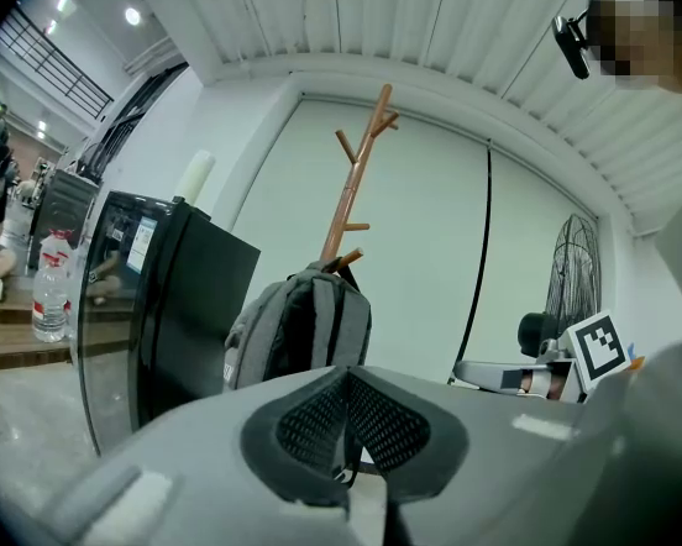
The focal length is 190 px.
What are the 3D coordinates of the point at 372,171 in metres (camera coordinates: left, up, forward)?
(-0.225, 0.737, 1.244)

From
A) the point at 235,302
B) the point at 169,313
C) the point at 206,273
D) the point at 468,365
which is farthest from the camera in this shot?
the point at 235,302

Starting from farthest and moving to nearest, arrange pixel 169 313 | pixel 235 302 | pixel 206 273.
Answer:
pixel 235 302, pixel 206 273, pixel 169 313

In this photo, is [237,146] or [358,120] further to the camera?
[358,120]

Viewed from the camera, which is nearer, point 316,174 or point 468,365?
point 468,365

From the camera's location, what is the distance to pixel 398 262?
44.98 inches

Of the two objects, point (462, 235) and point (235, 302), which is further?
point (462, 235)

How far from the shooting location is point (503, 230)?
113.1cm

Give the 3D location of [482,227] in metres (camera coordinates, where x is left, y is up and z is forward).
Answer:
(-1.022, 0.333, 1.144)

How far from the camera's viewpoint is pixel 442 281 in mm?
1109

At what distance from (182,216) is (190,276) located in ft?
0.443

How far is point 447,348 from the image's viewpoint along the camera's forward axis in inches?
41.18

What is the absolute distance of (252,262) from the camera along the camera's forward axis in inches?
24.74

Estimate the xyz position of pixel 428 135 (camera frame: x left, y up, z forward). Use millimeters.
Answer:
(-721, 1158, 1276)

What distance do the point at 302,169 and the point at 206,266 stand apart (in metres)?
1.150

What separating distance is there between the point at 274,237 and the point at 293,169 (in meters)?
0.548

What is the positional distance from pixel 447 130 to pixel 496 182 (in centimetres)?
61.5

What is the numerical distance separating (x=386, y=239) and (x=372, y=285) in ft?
1.036

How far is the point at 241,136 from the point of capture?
1128 millimetres

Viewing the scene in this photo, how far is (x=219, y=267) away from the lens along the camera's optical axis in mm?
454

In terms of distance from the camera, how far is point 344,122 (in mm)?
1331

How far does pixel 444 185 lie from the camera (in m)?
1.201

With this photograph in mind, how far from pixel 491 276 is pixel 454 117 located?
1351 mm
